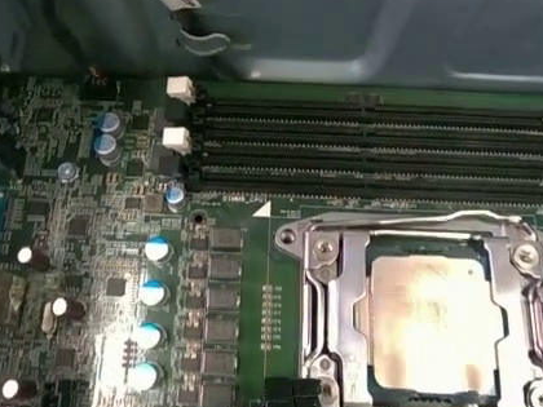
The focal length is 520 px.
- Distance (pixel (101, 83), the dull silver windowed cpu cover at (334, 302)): 12 centimeters.
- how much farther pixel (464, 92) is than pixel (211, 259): 3 centimeters.
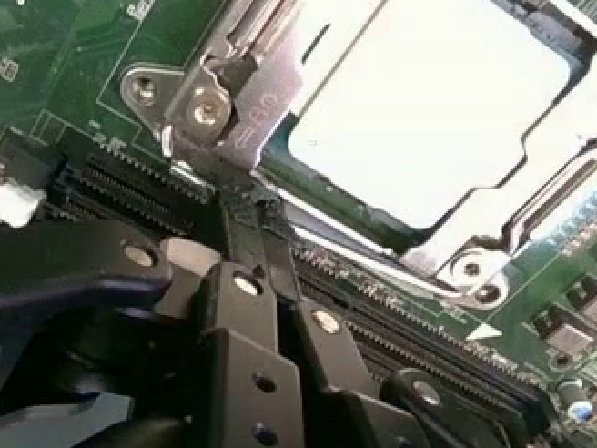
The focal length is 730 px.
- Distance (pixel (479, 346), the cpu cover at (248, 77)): 9 centimeters.
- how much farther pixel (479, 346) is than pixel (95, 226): 8 centimeters.
